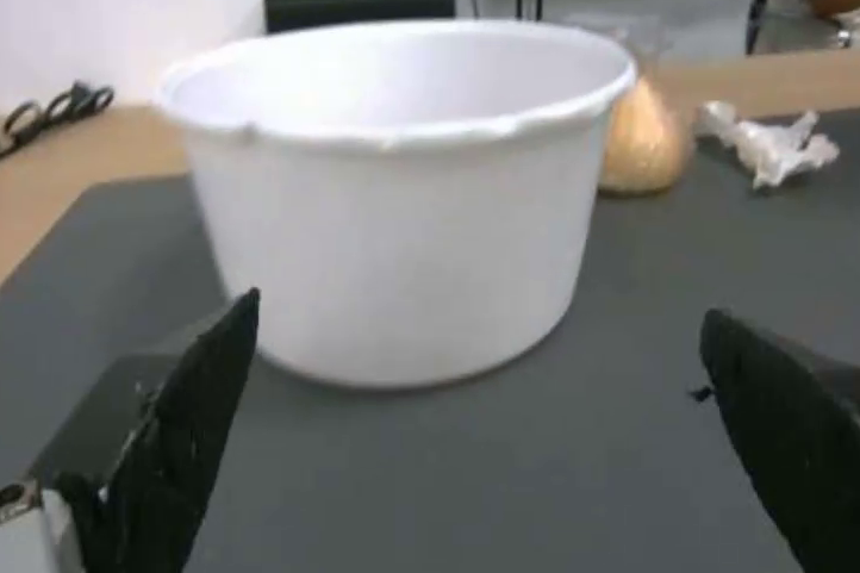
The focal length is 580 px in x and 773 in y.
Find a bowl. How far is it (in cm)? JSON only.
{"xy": [399, 193], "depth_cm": 20.9}
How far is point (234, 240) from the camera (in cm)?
24.8
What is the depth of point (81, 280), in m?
0.35
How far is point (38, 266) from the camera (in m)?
0.36
